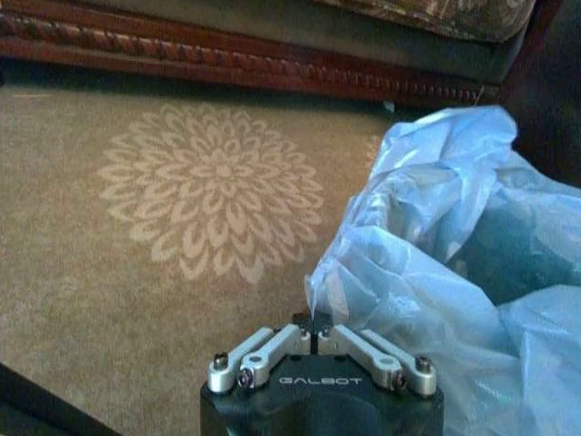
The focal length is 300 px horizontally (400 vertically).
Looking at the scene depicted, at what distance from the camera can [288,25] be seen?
697 mm

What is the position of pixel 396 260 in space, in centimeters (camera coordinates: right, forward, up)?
(6.2, 17.3, -1.8)

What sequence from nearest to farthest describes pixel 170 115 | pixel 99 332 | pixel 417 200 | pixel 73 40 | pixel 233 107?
pixel 417 200 < pixel 99 332 < pixel 73 40 < pixel 170 115 < pixel 233 107

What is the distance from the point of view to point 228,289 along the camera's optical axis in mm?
469

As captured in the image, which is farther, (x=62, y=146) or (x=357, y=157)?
(x=357, y=157)

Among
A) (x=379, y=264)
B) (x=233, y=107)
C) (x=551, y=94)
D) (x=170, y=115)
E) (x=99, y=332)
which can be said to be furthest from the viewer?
(x=233, y=107)

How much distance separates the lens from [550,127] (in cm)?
49.9

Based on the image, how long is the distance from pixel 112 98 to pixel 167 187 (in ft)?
0.854

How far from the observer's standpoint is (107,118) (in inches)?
25.06

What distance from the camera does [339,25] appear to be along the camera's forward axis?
74.2 cm

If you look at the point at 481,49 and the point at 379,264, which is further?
the point at 481,49

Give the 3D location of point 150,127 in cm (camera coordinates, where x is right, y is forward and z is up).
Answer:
(-30.6, 66.1, 14.9)

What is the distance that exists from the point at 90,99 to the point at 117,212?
285 mm

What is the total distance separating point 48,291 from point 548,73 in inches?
31.42

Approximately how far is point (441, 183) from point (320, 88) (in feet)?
2.040

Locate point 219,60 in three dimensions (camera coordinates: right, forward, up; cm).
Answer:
(-15.7, 66.8, 26.2)

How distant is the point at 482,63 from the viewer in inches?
39.85

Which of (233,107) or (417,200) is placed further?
(233,107)

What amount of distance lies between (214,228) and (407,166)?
0.379m

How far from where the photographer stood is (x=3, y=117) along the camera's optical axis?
55.5 cm

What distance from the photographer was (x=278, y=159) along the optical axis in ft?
2.369

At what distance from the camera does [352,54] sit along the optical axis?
2.636 feet

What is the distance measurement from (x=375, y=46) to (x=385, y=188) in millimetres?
707
